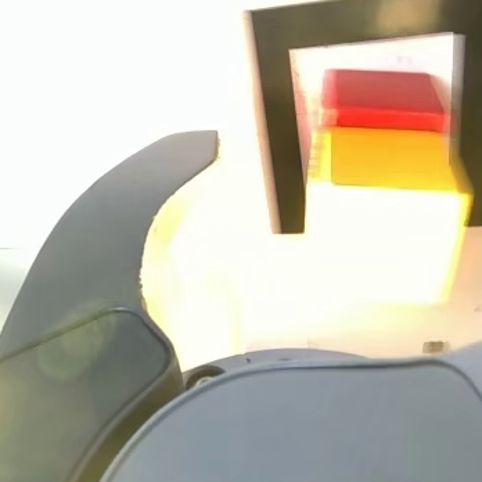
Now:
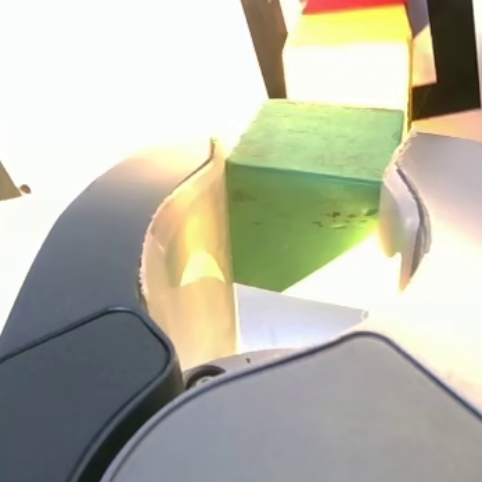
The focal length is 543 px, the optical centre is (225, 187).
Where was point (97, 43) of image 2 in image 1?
[83, 103]
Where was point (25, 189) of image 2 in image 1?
out of view
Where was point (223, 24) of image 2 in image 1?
[228, 104]
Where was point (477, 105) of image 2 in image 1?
out of view
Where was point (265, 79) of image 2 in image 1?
[265, 166]
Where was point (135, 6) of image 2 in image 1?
[131, 71]
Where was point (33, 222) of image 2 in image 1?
out of view
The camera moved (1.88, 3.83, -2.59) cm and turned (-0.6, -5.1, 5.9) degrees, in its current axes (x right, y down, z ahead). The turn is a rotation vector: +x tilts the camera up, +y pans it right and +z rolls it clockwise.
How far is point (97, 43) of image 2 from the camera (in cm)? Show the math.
In image 1: (83, 103)
Lens distortion: small
Corrected for the turn = (83, 103) rotated by (0.6, 5.1, -5.9) degrees = (125, 111)
Shift in y = 111 - 43 = 68 px
Pixels from centre = 111 - 187 = -76 px
Depth = (focal length × move down - pixels from centre × move ahead) / shift = (543 × 3.83 - (-76) × (-2.59)) / 68 = (2079.69 - 196.84) / 68 = 1882.85 / 68 = 27.7 cm
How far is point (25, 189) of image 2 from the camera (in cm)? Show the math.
In image 1: out of view, so can't triangulate
Depth by eye ≈ 33.6 cm
